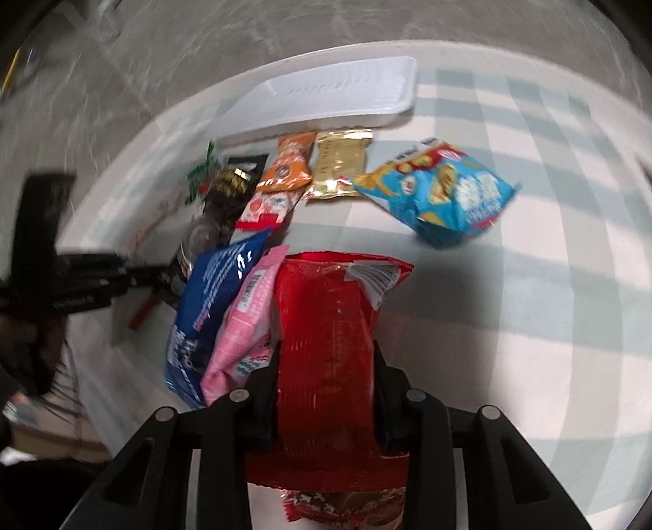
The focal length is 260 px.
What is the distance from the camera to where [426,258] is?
15.0cm

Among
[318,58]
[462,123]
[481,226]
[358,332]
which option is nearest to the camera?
[358,332]

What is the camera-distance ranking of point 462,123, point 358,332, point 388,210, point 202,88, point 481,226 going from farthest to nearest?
point 202,88
point 462,123
point 388,210
point 481,226
point 358,332

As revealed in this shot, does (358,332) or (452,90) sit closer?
(358,332)

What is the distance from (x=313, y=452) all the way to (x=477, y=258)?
13.7 centimetres

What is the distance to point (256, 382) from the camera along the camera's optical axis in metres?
0.082

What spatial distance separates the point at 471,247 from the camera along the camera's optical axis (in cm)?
14.4

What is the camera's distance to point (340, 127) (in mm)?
239

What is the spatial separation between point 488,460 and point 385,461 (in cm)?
3.2

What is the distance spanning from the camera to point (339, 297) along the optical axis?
0.357 feet

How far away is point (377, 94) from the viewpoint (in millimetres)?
283

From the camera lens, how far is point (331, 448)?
63mm

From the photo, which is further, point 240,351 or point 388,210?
point 388,210

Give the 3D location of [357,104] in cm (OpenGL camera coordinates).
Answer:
(4.0, 20.4, -28.0)

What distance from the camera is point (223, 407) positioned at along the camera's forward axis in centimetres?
6.6

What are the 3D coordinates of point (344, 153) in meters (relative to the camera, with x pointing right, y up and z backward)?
(0.016, 0.098, -0.212)

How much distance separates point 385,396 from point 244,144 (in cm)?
32.3

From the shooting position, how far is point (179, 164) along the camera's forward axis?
358 mm

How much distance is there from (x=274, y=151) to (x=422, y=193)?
7.75 inches

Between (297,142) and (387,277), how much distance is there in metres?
0.168

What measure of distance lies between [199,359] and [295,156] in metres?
0.168

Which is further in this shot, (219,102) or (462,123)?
(219,102)

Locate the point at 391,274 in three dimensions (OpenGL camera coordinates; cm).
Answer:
(3.1, -0.4, -12.1)
